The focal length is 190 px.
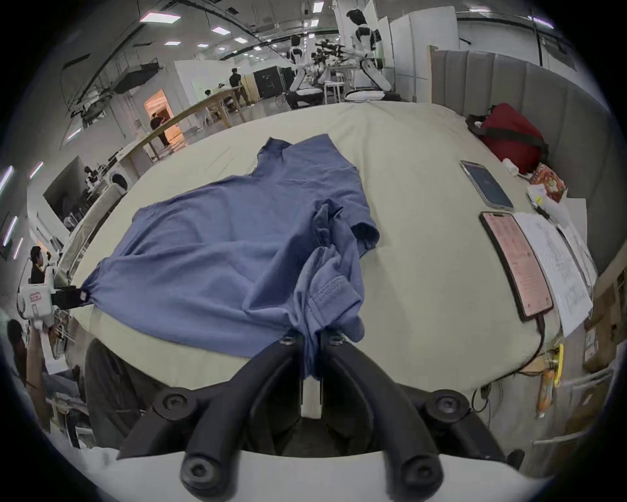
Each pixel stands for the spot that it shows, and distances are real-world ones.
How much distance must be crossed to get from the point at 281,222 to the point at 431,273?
19.4cm

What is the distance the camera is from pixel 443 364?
112 mm

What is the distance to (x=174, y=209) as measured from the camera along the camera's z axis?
0.33 m

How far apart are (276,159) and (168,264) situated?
28.8 centimetres

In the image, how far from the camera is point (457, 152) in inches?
12.05

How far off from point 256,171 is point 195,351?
0.33 metres

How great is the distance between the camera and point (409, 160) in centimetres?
29.7

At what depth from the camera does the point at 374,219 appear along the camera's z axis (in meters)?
0.22

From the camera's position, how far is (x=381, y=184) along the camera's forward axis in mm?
262

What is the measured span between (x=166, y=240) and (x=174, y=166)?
689 mm

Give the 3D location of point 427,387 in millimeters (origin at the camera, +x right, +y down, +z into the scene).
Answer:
(93, 112, 106)

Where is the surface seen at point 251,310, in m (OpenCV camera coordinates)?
(-0.057, 0.055, 0.160)

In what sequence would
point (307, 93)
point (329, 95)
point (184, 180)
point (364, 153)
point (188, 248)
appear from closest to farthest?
1. point (188, 248)
2. point (364, 153)
3. point (184, 180)
4. point (307, 93)
5. point (329, 95)

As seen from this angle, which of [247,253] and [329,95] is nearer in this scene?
[247,253]

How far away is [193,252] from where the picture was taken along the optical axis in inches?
8.80

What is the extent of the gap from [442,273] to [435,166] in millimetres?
237

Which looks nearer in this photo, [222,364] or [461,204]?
[222,364]

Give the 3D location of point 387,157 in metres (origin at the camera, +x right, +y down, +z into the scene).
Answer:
(0.143, -0.182, 0.312)

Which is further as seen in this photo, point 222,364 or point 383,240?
point 383,240

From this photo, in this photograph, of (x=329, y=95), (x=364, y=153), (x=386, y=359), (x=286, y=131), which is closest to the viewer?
(x=386, y=359)

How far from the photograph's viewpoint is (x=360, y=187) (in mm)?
256

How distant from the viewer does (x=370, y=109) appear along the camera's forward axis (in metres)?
0.60

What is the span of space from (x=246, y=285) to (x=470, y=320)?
0.754ft
